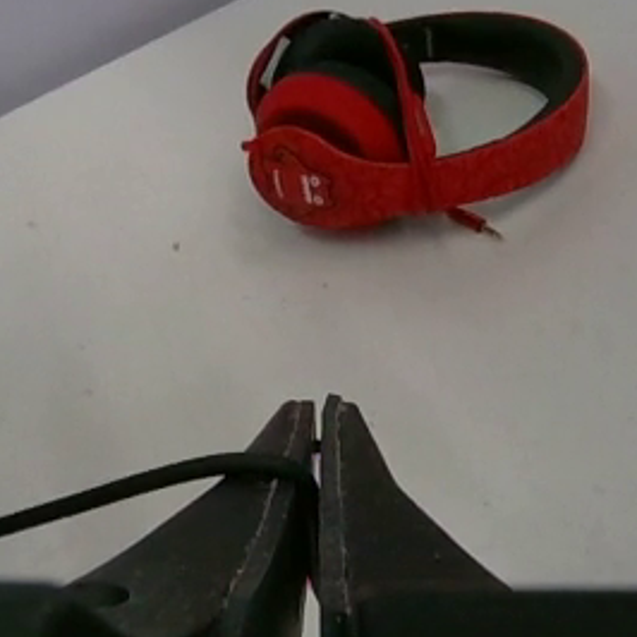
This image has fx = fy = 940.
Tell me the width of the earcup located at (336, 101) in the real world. 3.8 cm
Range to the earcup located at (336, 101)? 44.9 cm
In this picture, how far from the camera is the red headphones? 44.5 cm
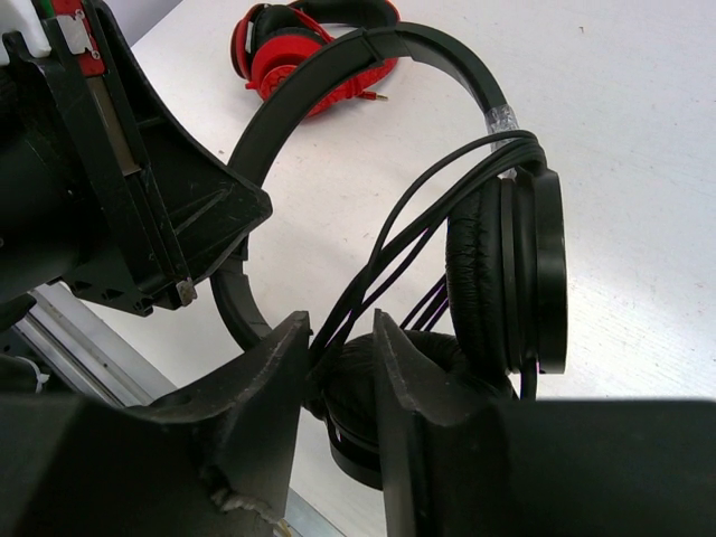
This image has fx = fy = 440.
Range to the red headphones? 40.9 cm
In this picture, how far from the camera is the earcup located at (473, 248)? 13.7 cm
